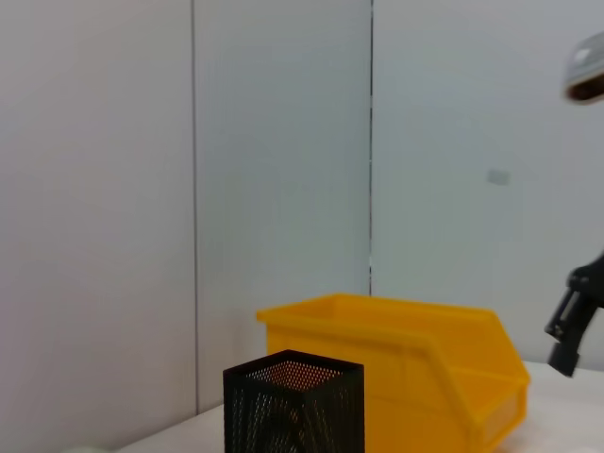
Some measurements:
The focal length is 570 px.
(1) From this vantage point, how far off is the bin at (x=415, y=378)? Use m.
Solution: 0.46 meters.
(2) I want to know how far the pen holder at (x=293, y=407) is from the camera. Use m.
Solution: 0.36 meters.
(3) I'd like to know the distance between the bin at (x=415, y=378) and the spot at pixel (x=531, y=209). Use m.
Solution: 0.47 meters.
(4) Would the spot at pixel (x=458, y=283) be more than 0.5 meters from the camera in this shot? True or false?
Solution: True.
